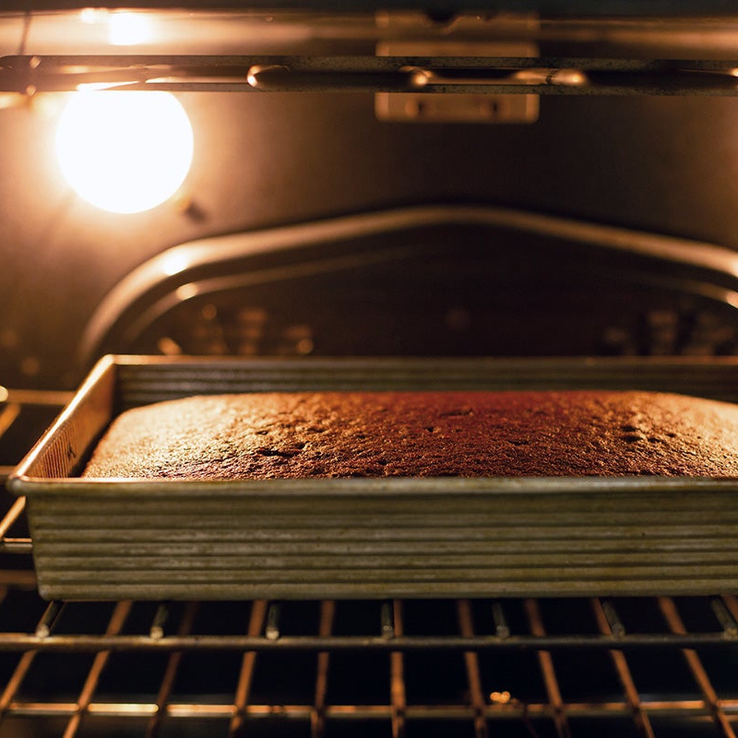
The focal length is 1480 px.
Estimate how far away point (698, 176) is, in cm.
73.7
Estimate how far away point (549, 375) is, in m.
0.72
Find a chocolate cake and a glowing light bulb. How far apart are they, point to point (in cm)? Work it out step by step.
Chocolate cake: at (442, 434), depth: about 65.7 cm
Glowing light bulb: at (124, 148), depth: about 72.0 cm
Difference across the image: about 20.6 cm
Depth difference = 72.0 - 65.7 = 6.3 cm
Distance = sqrt(difference across the image^2 + depth difference^2) = sqrt(20.6^2 + 6.3^2) = 21.5 cm
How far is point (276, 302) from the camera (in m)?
0.75
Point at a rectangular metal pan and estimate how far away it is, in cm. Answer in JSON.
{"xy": [447, 509], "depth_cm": 57.7}
